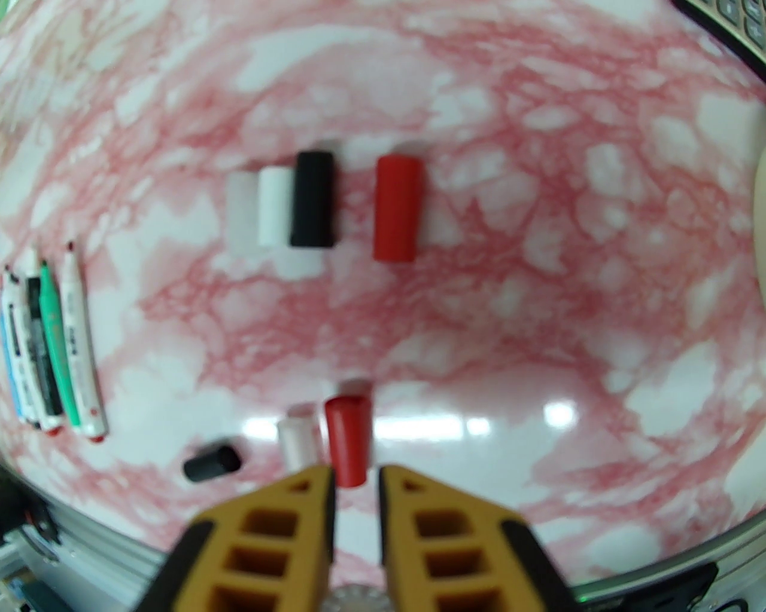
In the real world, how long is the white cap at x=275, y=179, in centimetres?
3.1 cm
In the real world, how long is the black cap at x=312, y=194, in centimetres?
3.7 cm
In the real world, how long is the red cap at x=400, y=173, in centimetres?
3.8 cm
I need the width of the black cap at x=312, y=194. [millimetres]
15 mm
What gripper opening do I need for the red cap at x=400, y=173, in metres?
0.016 m
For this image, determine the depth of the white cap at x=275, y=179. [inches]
5.9 in
